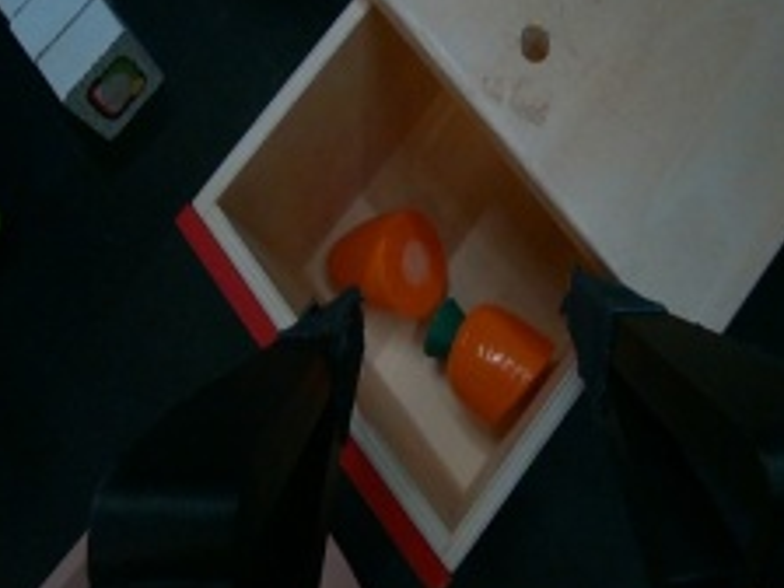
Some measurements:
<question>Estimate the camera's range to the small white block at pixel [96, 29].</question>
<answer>It's 25.0cm away.</answer>
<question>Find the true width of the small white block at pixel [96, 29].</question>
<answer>Just about 1.9cm.</answer>
